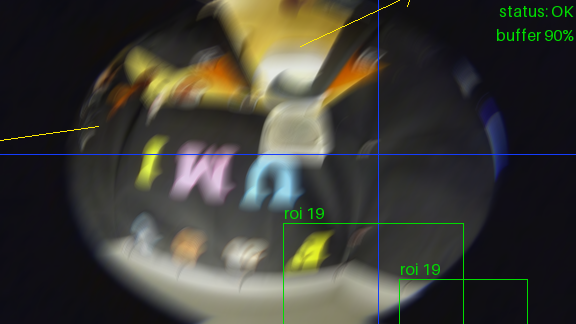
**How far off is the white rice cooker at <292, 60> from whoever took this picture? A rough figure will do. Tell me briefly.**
Along the camera's viewing axis, the white rice cooker at <292, 60> is 29 cm out.

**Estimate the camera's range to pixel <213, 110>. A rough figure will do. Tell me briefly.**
From the viewpoint of this photo, pixel <213, 110> is 77 cm away.

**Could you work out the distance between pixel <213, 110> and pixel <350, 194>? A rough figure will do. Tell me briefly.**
The real-world distance between pixel <213, 110> and pixel <350, 194> is approximately 112 cm.

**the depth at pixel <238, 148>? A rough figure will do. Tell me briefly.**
From the viewpoint of this photo, pixel <238, 148> is 79 cm away.

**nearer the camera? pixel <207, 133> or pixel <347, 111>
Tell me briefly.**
From the camera's viewpoint, the closer of pixel <207, 133> and pixel <347, 111> is pixel <207, 133>.

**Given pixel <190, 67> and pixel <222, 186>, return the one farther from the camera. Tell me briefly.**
Comparing pixel <222, 186> and pixel <190, 67>, the more distant object is pixel <222, 186>.

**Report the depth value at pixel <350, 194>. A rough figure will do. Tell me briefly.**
Pixel <350, 194> lies at roughly 93 cm from the camera.

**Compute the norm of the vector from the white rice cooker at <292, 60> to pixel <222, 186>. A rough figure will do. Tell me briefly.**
A string stretched from the white rice cooker at <292, 60> to pixel <222, 186> would measure 75 cm.

